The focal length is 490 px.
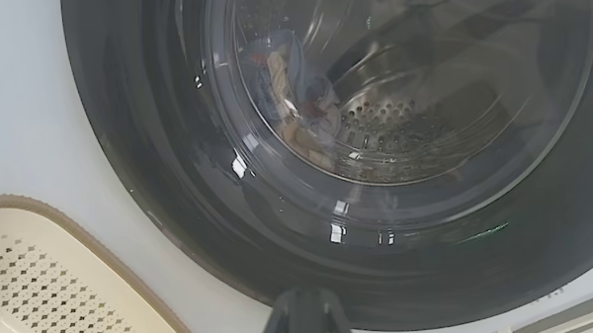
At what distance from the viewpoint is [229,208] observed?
1.356 feet

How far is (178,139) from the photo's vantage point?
400 millimetres

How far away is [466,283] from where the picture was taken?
0.407 m

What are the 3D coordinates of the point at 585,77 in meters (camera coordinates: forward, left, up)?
(0.355, -0.218, 0.067)

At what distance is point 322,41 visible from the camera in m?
0.400

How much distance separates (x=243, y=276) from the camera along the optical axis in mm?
421

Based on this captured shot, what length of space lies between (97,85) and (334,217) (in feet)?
0.737

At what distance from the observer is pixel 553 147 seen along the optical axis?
0.369m

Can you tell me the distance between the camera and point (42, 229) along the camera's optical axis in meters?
0.444

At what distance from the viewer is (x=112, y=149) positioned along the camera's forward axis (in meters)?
0.404

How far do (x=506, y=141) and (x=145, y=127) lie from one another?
294mm

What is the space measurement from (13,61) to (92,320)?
25.6 centimetres

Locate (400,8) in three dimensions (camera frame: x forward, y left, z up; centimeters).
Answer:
(38.0, -8.1, 12.1)

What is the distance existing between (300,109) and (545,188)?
21.2 cm

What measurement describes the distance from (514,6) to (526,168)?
0.412 ft

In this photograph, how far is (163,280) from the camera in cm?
49.5

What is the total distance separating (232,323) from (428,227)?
0.236m

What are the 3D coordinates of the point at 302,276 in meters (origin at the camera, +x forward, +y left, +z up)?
(0.421, -0.006, -0.099)
